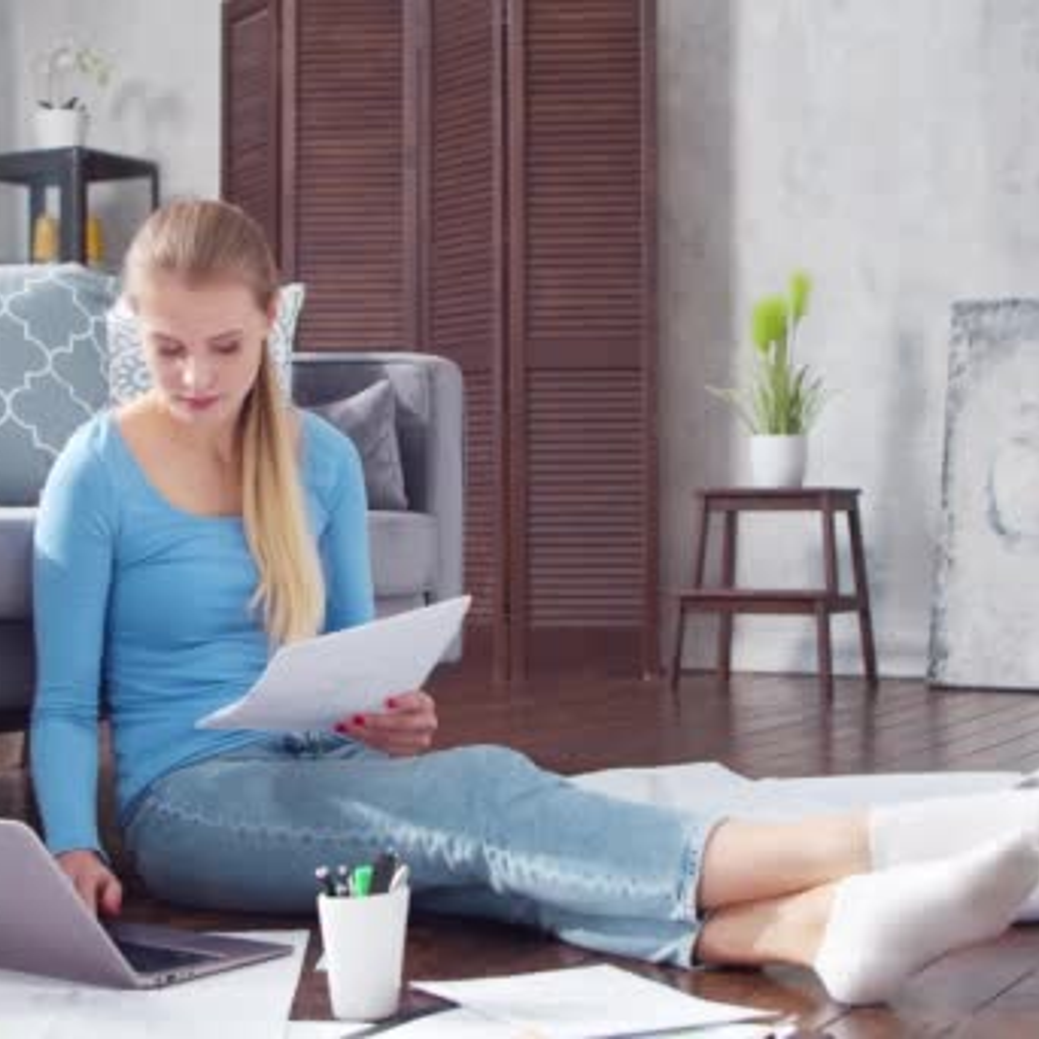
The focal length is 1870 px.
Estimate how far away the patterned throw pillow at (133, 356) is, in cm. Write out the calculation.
Endpoints: (106, 348), (296, 337)
Real size ≈ 28.6 cm
Size in pixels = √((296 − 106)² + (348 − 337)²) = 190 px
Distance from the camera = focal length × real size ÷ size in pixels = 1870 × 28.6 ÷ 190 = 281.5 cm
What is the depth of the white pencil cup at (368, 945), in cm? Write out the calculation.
Endpoints: (362, 895), (362, 1022)
Real size ≈ 9.3 cm
Size in pixels = 1022 − 895 = 127 px
Distance from the camera = focal length × real size ÷ size in pixels = 1870 × 9.3 ÷ 127 = 136.9 cm
